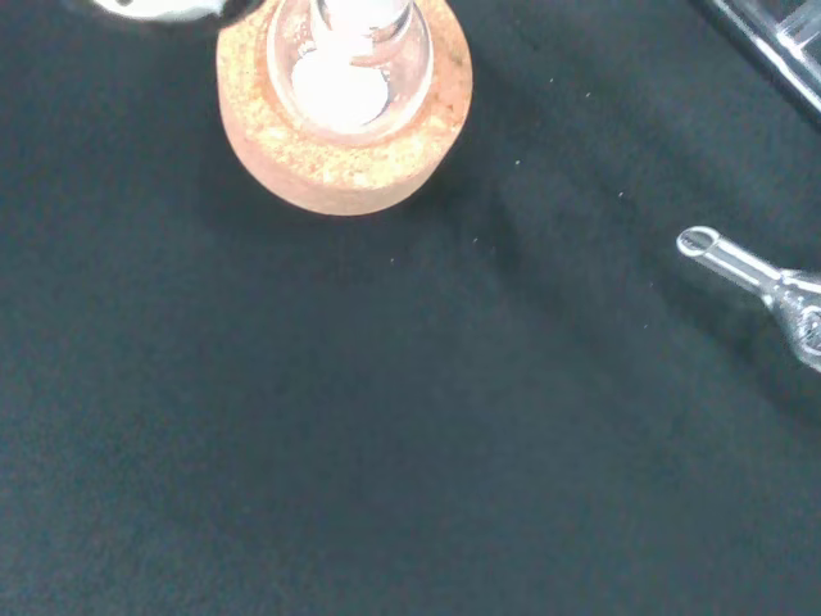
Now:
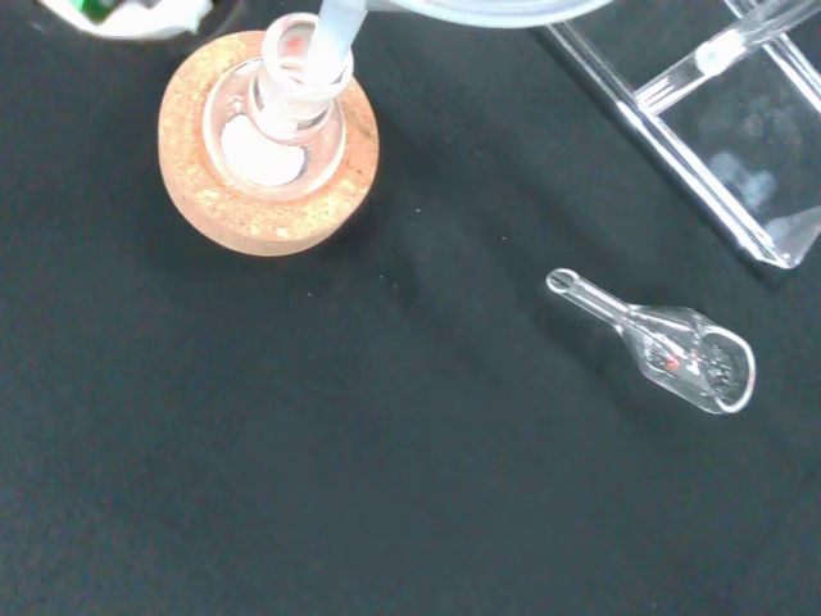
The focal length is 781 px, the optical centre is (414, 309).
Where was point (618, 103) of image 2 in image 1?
[753, 36]
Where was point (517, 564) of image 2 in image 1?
[650, 588]
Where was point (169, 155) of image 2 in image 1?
[229, 89]
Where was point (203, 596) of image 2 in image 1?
out of view
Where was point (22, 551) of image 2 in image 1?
[58, 561]
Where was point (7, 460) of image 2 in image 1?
[41, 452]
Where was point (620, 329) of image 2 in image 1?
[769, 300]
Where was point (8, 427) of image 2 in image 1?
[43, 414]
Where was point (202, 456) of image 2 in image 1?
[268, 450]
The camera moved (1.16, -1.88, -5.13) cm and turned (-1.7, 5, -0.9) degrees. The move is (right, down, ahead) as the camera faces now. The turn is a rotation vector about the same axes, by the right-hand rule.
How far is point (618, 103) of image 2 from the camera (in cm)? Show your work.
Same point in image 1: (753, 36)
Lens distortion: small
With the camera's turn undone = (753, 36) rotated by (1.7, -5, 0.9) degrees = (682, 24)
Shift in y = 24 - 103 = -79 px
Pixels from centre = 24 - 309 = -285 px
Depth = (focal length * move down - pixels from centre * move ahead) / shift = (781 * (-1.88) - (-285) * (-5.13)) / (-79) = (-1468.28 - 1462.05) / (-79) = -2930.33 / (-79) = 37.1 cm
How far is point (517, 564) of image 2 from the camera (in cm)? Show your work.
Same point in image 1: (650, 588)
Lens distortion: small
With the camera's turn undone = (650, 588) rotated by (1.7, -5, 0.9) degrees = (571, 559)
Shift in x = 571 - 517 = 54 px
Pixels from centre = 571 - 414 = 157 px
Depth = (focal length * move right - pixels from centre * move ahead) / shift = (781 * 1.16 - 157 * (-5.13)) / 54 = (905.96 - (-805.41)) / 54 = 1711.37 / 54 = 31.7 cm
